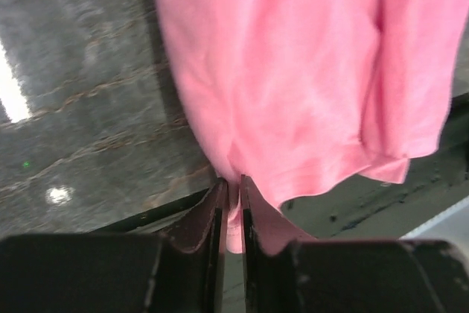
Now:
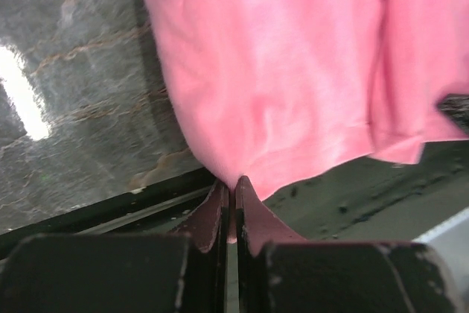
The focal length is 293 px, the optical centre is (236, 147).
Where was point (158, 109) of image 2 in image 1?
[172, 138]
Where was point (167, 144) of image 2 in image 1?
[179, 168]
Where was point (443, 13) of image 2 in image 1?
[432, 43]
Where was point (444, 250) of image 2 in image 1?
hidden
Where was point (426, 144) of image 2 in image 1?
[411, 160]
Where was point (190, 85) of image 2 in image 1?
[204, 118]
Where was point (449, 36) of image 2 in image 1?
[436, 63]
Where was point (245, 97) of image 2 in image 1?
[251, 126]
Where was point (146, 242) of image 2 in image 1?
on the gripper
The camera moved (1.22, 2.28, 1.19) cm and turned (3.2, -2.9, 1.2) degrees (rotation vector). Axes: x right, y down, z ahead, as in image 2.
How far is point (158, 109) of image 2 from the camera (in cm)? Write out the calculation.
Same point in image 1: (172, 138)
Lens distortion: small
With the camera's turn undone = (172, 138) rotated by (-3.2, 2.9, -1.2) degrees = (187, 156)
Shift in y = 156 - 109 = 47 px
Pixels from centre = 156 - 147 = 9 px
Depth = (focal length × move down - pixels from centre × move ahead) / shift = (293 × 2.28 - 9 × 1.19) / 47 = (668.04 - 10.71) / 47 = 657.33 / 47 = 14.0 cm
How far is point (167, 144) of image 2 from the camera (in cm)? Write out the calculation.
Same point in image 1: (179, 168)
Lens distortion: small
With the camera's turn undone = (179, 168) rotated by (-3.2, 2.9, -1.2) degrees = (195, 185)
Shift in y = 185 - 144 = 41 px
Pixels from centre = 185 - 147 = 38 px
Depth = (focal length × move down - pixels from centre × move ahead) / shift = (293 × 2.28 - 38 × 1.19) / 41 = (668.04 - 45.22) / 41 = 622.82 / 41 = 15.2 cm
